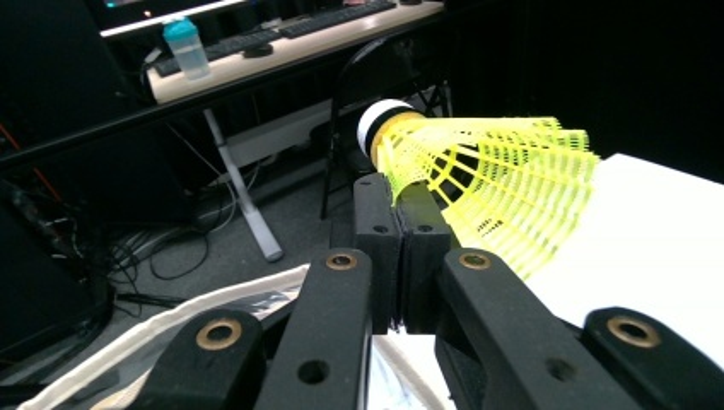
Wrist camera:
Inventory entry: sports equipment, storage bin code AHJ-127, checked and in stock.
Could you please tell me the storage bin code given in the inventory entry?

The storage bin code is AHJ-127.

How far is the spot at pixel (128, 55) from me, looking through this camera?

1.40 m

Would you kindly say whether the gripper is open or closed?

Closed on a shuttlecock

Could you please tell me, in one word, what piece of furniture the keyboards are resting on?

Desk

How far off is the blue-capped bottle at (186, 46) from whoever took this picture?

1.05 m

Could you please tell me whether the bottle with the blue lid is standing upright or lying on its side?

The bottle is standing upright.

